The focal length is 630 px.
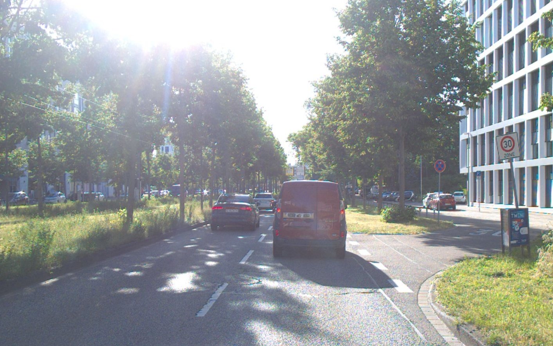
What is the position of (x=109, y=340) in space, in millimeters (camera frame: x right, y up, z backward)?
(-1725, -1644, -6576)

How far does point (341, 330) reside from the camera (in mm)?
7043

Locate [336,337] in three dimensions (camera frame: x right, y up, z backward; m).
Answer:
(0.63, -1.66, -6.64)

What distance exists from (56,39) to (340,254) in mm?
7510

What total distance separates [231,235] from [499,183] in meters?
40.4

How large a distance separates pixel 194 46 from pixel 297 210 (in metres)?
11.2

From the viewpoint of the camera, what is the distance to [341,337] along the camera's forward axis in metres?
6.67

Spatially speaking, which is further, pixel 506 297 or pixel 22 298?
pixel 22 298

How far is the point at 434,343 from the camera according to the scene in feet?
21.4

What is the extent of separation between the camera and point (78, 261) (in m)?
12.4

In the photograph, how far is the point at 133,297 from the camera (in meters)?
9.17

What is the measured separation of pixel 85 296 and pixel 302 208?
5968 millimetres

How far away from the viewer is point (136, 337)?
6.71m

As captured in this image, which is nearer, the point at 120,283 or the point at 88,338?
the point at 88,338

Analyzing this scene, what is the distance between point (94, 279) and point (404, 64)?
2090 cm

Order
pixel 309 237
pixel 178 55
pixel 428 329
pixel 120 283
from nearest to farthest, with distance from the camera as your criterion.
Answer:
pixel 428 329 < pixel 120 283 < pixel 309 237 < pixel 178 55

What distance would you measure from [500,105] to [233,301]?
51228 millimetres

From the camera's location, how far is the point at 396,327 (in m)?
7.25

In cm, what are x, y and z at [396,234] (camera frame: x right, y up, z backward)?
(435, -211, -2280)

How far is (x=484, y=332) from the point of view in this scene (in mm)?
6368

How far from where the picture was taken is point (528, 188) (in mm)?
47291

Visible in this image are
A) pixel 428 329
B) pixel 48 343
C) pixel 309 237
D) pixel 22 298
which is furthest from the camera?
pixel 309 237

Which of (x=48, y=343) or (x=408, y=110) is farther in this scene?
(x=408, y=110)
